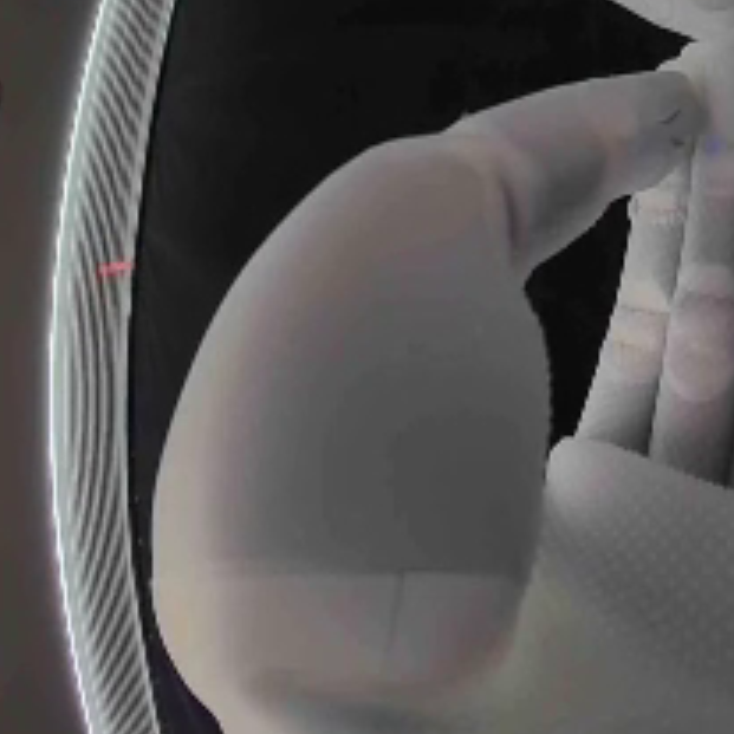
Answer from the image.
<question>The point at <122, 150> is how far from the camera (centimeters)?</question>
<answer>Depth: 126.0 centimeters.</answer>
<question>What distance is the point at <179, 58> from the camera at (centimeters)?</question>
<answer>About 124.0 centimeters.</answer>
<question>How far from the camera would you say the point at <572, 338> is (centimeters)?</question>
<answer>Its depth is about 54.1 centimeters.</answer>
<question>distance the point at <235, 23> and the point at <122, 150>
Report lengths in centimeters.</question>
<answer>Approximately 45.2 centimeters.</answer>
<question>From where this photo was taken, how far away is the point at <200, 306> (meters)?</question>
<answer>The point at <200, 306> sits about 1.136 meters away.</answer>
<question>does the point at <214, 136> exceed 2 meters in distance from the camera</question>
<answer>No.</answer>
